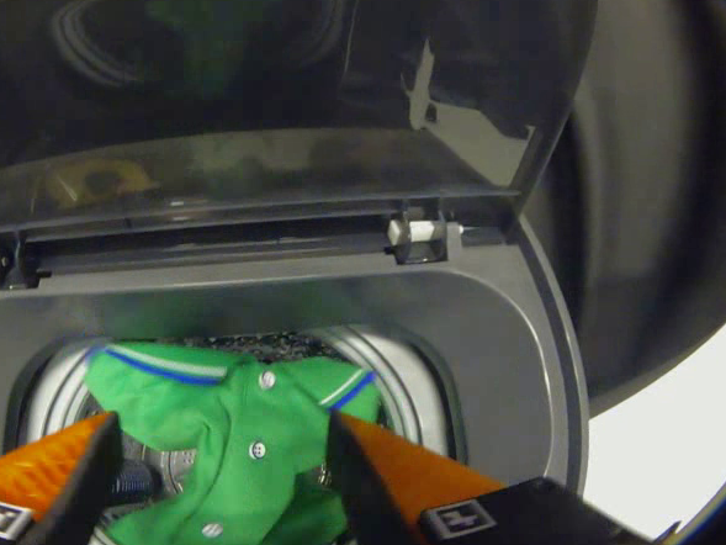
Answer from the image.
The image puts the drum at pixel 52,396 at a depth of 20.5 cm.
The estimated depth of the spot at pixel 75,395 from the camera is 21.2 cm.
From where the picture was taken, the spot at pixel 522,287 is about 20.9 cm away.
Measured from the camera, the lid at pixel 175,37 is 11.1 cm away.
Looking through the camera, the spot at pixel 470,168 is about 20.3 cm away.
